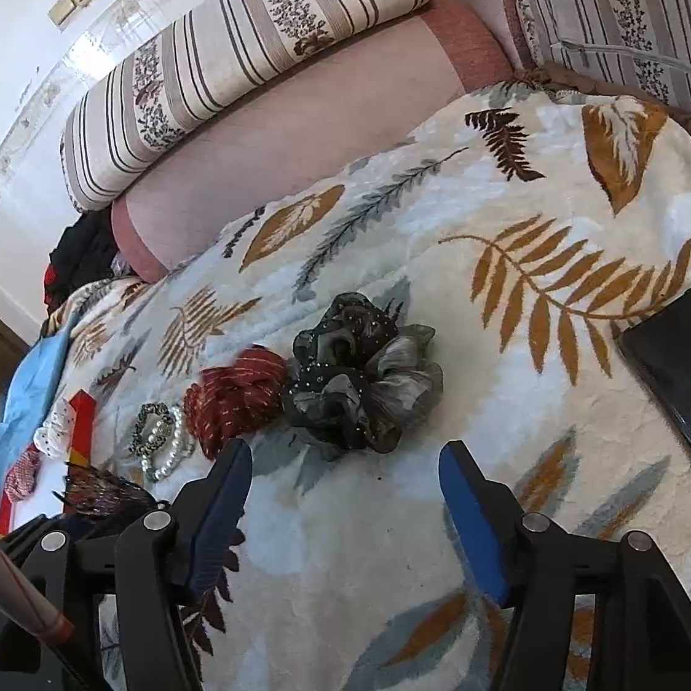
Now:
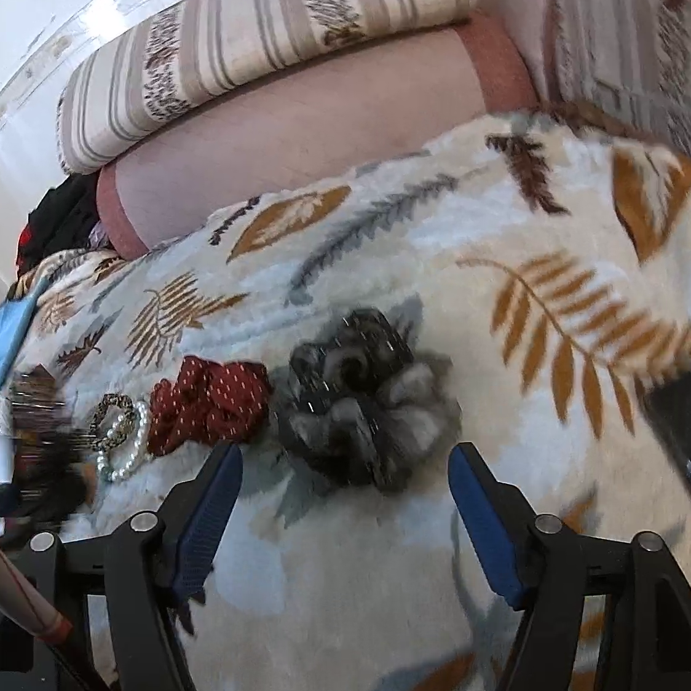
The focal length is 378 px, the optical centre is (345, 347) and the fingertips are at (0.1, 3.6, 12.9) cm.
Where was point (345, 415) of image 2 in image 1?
[337, 388]
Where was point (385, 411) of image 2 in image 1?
[373, 381]
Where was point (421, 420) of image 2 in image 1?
[405, 385]
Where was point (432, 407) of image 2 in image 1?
[415, 373]
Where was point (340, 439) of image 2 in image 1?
[336, 409]
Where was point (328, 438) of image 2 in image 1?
[324, 410]
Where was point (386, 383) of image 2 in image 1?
[374, 357]
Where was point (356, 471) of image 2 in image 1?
[351, 436]
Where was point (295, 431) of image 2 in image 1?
[298, 409]
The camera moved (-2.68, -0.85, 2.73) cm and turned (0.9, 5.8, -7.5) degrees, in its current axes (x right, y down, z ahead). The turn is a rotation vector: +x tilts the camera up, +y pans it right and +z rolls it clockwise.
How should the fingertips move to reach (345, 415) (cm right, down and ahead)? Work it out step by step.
In image 1: (337, 388)
Lens distortion: small
Corrected for the turn = (337, 388) rotated by (-0.9, -5.8, 7.5) degrees = (293, 390)
Shift in x = 293 - 345 = -52 px
Pixels from centre = 293 - 345 = -52 px
Depth = (focal length * move right - pixels from centre * move ahead) / shift = (378 * (-2.68) - (-52) * 2.73) / (-52) = (-1013.04 - (-141.96)) / (-52) = -871.08 / (-52) = 16.8 cm
Right of the camera = (x - centre x) * depth / focal length = (345 - 345) * 16.8 / 378 = 0.0 cm
Down from the camera = (y - centre y) * depth / focal length = (415 - 347) * 16.8 / 378 = 3.0 cm
From the fingertips = (right, down, depth) - fingertips = (0.0, 3.0, 16.8) - (0.1, 3.6, 12.9) = (-0.1, -0.6, 3.9) cm
Would closing now pinch that exact spot? no
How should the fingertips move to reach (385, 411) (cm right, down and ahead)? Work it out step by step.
In image 1: (373, 381)
Lens distortion: small
Corrected for the turn = (373, 381) rotated by (-0.9, -5.8, 7.5) degrees = (330, 388)
Shift in x = 330 - 385 = -55 px
Pixels from centre = 330 - 345 = -15 px
Depth = (focal length * move right - pixels from centre * move ahead) / shift = (378 * (-2.68) - (-15) * 2.73) / (-55) = (-1013.04 - (-40.95)) / (-55) = -972.09 / (-55) = 17.7 cm
Right of the camera = (x - centre x) * depth / focal length = (385 - 345) * 17.7 / 378 = 1.9 cm
Down from the camera = (y - centre y) * depth / focal length = (411 - 347) * 17.7 / 378 = 3.0 cm
From the fingertips = (right, down, depth) - fingertips = (1.9, 3.0, 17.7) - (0.1, 3.6, 12.9) = (1.8, -0.6, 4.8) cm
Would closing now pinch that exact spot? no
